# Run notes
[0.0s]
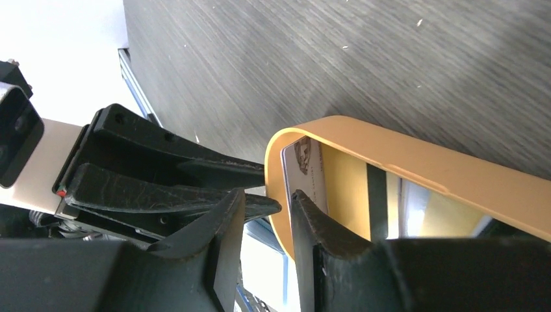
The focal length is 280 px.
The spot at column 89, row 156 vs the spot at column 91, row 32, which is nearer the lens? The spot at column 89, row 156
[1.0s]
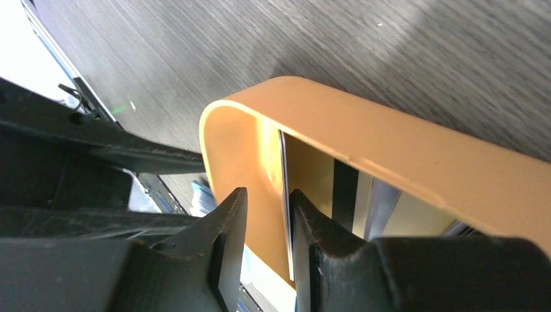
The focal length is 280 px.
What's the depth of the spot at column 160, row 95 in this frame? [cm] 26.8 centimetres
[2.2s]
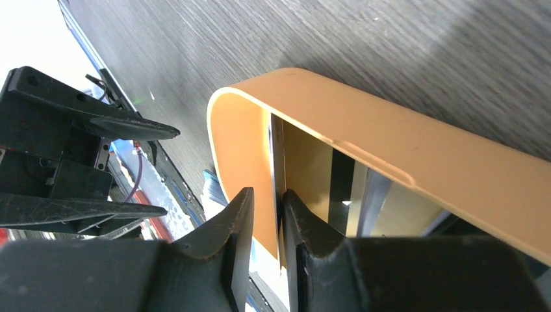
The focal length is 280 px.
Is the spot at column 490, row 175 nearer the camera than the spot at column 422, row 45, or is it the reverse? The spot at column 490, row 175
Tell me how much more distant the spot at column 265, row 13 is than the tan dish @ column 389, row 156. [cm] 6.6 centimetres
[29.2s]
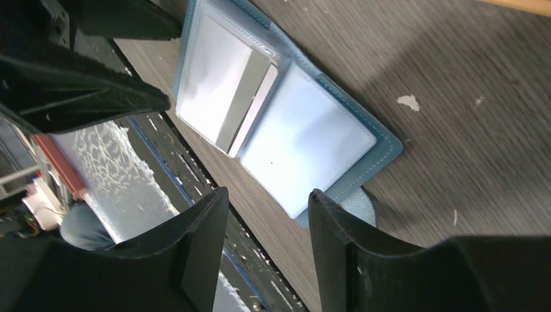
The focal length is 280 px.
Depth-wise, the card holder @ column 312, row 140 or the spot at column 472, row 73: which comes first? The spot at column 472, row 73
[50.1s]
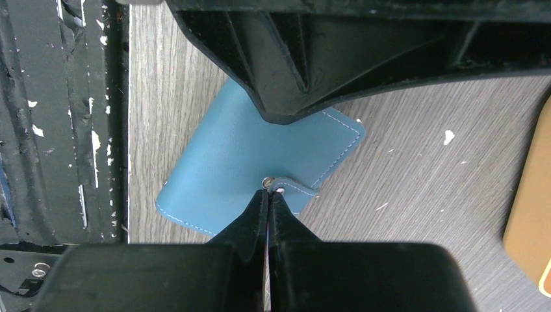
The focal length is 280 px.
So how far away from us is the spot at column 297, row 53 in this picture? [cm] 7.8 centimetres
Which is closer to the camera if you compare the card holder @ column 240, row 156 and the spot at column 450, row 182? The card holder @ column 240, row 156
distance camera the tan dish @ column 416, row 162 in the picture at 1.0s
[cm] 7.5 centimetres
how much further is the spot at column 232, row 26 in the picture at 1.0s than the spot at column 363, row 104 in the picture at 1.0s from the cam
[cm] 4.9 centimetres
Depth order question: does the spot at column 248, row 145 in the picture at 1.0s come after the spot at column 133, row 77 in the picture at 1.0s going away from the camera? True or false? False
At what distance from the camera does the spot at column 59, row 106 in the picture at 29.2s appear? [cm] 17.3 centimetres
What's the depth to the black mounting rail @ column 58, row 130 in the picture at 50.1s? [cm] 15.2 centimetres
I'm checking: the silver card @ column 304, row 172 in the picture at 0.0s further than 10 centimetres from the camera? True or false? True
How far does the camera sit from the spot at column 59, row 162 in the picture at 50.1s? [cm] 16.3 centimetres
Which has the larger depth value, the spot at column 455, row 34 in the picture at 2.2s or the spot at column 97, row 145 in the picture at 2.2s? The spot at column 97, row 145 in the picture at 2.2s
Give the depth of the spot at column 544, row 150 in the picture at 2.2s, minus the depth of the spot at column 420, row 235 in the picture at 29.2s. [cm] -8.0 centimetres
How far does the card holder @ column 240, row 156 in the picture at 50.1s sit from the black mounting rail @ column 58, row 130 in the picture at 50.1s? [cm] 10.2 centimetres
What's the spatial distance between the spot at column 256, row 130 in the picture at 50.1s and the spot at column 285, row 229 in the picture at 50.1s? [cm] 6.3 centimetres
